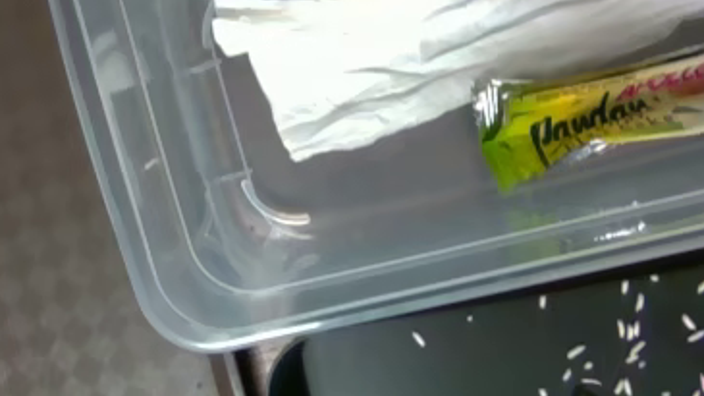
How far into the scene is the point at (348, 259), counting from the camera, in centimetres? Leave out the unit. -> 25.1
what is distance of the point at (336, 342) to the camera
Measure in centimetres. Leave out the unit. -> 26.3
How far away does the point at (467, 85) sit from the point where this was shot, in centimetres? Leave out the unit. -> 23.9
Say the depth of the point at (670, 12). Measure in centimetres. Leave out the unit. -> 23.7
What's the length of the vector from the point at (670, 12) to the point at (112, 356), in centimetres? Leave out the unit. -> 25.3
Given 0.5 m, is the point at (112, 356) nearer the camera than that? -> yep
